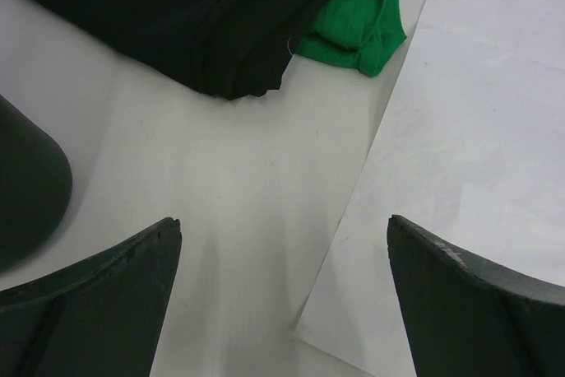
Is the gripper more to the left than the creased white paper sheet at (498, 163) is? yep
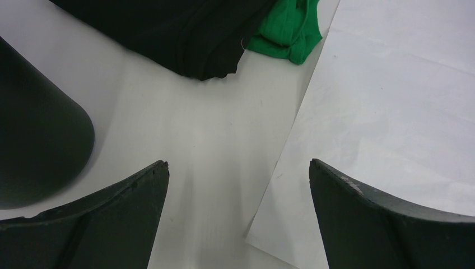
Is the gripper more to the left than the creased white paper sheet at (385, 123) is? yep
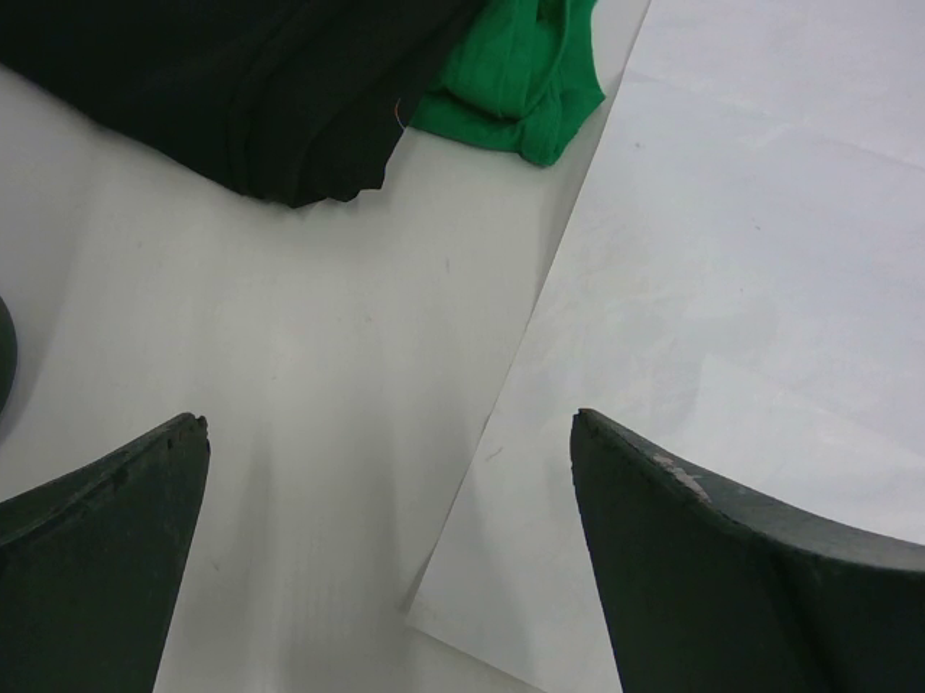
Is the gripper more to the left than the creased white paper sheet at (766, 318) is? yep
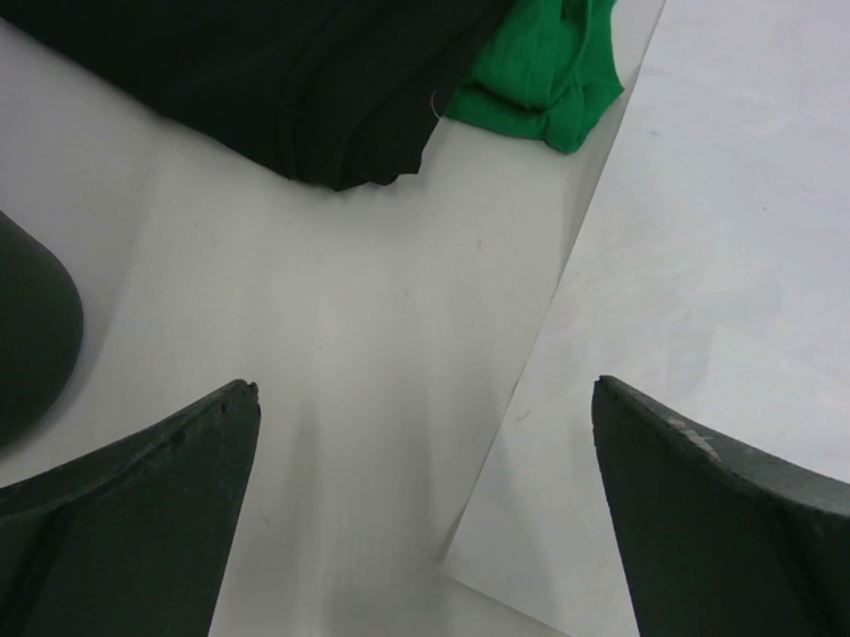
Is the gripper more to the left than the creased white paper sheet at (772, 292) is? yep
